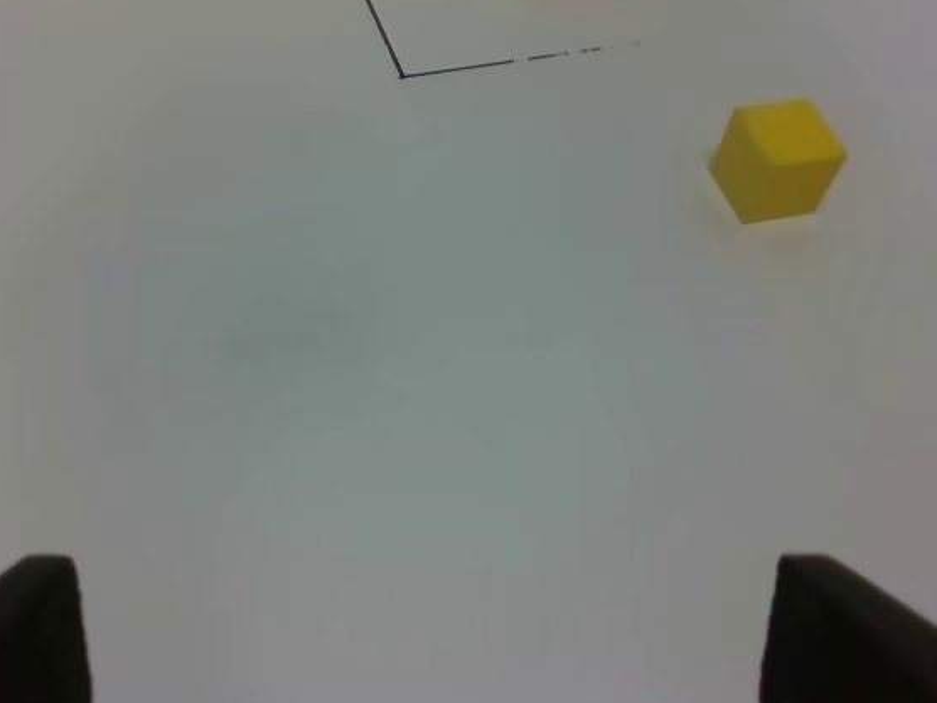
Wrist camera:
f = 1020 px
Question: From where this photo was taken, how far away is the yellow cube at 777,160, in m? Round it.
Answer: About 0.42 m.

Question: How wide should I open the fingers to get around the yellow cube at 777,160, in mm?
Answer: About 56 mm.

